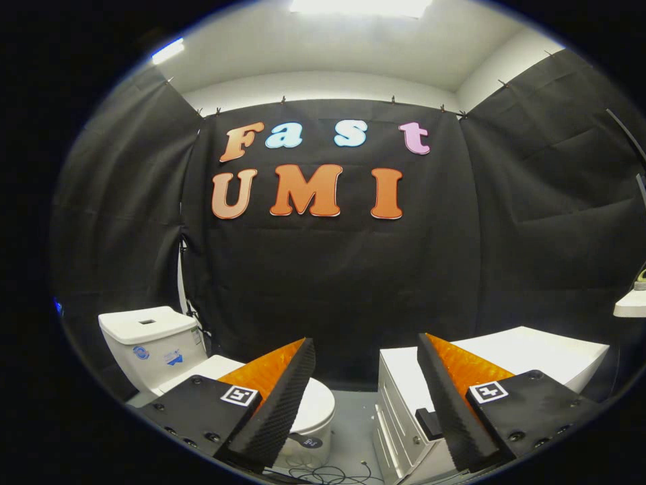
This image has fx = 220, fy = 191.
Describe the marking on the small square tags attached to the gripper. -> Each tag has a black-and-white square pattern like a fiducial marker.
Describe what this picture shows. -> A fisheye view past two gripper fingers shows a small room with black curtains, colourful letters on the back wall, a white toilet on the left and a white cabinet on the right.
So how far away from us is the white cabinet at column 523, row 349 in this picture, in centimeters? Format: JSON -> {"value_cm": 31.3}
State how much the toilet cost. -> The photo can't show its price.
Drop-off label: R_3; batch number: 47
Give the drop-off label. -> R_3
